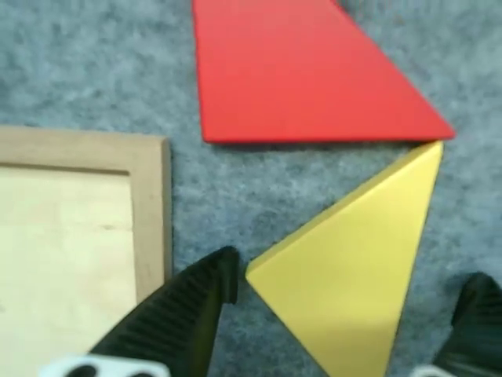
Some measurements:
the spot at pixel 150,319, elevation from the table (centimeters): 3.2
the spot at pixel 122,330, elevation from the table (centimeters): 3.7
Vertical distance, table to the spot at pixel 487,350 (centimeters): 3.7
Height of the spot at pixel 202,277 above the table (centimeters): 1.5
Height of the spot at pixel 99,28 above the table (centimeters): 0.0
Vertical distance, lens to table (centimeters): 10.4
